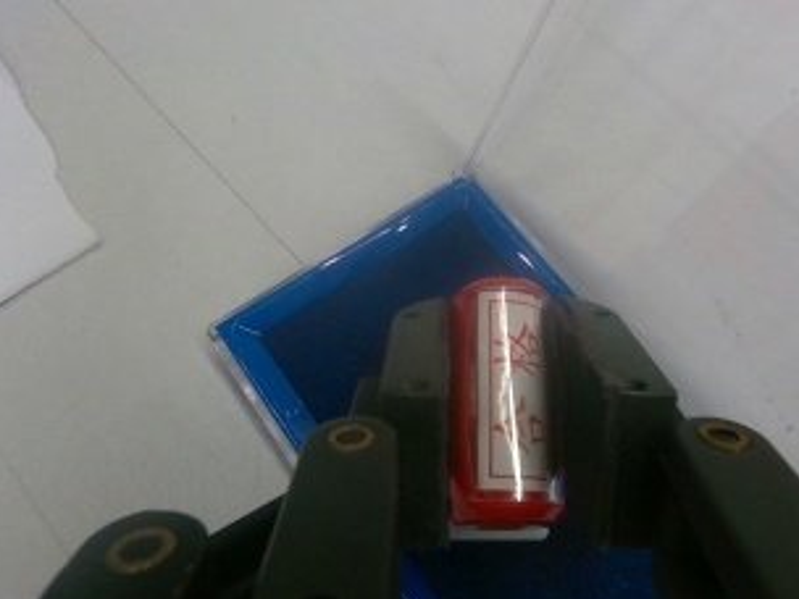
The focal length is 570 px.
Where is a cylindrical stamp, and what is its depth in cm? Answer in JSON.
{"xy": [503, 476], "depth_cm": 8.3}
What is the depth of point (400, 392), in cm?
7.5
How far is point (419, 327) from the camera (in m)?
0.095
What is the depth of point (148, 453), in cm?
14.9
